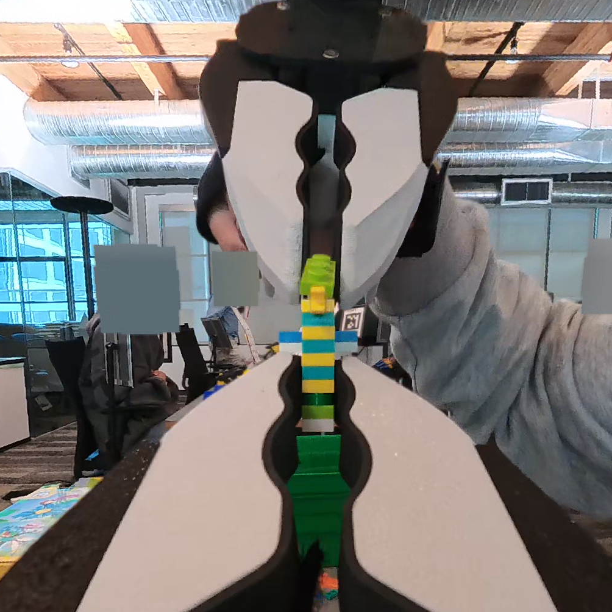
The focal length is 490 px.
The distance from the camera to the surface at (380, 555) is sixty-seven millimetres.
Depth comparison of the surface at (367, 419) and the surface at (67, 580): the farther is the surface at (367, 419).
Seen from the camera, the surface at (66, 603) lies at a depth of sixty millimetres.
The surface at (525, 32) is at a depth of four thousand six hundred eighteen millimetres.
Of the surface at (61, 405) and the surface at (38, 14), the shallower in depth is the surface at (38, 14).
The distance from the surface at (66, 603) to the surface at (67, 580) is four millimetres.
